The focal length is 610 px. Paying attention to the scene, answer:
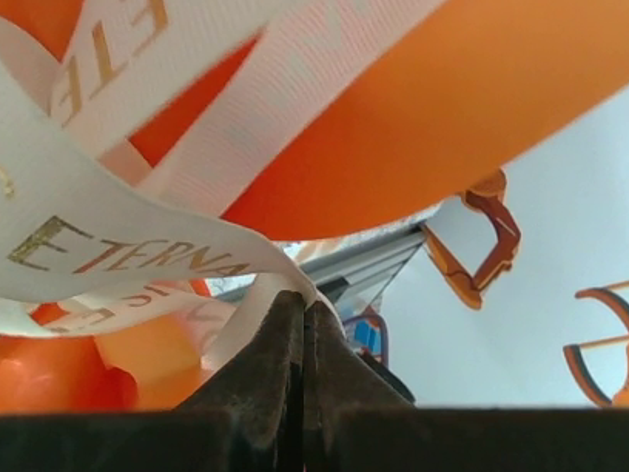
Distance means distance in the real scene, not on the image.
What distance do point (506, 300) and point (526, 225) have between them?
9.5cm

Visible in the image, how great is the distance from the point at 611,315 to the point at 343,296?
12.08 inches

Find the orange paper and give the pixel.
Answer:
[458, 90]

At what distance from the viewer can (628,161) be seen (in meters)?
0.657

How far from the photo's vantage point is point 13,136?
90mm

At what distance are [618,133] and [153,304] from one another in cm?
64.6

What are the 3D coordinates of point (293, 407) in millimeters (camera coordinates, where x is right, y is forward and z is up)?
(-3, 81, -23)

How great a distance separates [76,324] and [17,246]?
0.045m

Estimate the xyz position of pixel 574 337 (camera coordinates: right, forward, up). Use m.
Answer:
(0.303, 0.711, -0.117)

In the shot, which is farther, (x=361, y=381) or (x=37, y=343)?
(x=37, y=343)

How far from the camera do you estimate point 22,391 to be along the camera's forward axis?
149 millimetres

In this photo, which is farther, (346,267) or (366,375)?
(346,267)

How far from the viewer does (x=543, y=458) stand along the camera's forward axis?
0.106 feet

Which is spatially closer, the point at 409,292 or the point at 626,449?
the point at 626,449

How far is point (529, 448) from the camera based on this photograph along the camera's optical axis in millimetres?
33

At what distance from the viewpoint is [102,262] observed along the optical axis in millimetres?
109

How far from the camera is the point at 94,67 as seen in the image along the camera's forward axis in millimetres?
104

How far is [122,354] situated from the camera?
148 millimetres
